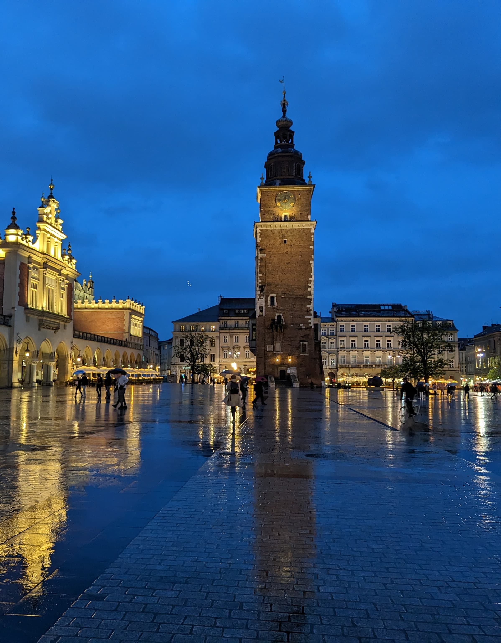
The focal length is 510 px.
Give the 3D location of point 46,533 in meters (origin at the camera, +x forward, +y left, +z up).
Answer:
(5.00, 2.00, -2.06)

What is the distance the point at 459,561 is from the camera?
4.34 meters

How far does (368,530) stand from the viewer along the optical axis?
5148 millimetres

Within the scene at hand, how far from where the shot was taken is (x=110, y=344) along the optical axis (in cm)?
7206

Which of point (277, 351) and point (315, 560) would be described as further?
point (277, 351)

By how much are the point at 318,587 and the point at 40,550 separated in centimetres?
247

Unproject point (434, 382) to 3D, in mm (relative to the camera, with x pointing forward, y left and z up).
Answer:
(59781, -21504, -7087)

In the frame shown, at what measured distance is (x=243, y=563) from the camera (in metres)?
4.22

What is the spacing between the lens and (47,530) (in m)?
5.09

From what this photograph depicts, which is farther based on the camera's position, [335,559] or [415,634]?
[335,559]

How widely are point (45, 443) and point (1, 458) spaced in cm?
195

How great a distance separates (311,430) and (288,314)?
49017 mm

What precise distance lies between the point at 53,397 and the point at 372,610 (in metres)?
31.1

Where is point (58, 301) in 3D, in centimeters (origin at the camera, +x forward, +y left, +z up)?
(5538, 2080, 216)

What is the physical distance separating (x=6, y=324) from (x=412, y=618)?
47.5 meters

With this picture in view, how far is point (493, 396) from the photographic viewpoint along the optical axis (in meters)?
45.0

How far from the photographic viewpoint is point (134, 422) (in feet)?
52.7

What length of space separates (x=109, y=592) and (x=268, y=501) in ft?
9.58

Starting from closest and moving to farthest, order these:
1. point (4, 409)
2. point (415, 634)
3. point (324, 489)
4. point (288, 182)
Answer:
1. point (415, 634)
2. point (324, 489)
3. point (4, 409)
4. point (288, 182)

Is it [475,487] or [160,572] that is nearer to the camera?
[160,572]

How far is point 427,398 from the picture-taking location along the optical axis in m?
39.2

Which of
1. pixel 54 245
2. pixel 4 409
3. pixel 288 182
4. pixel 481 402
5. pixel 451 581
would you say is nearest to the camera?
pixel 451 581

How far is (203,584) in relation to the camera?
379cm
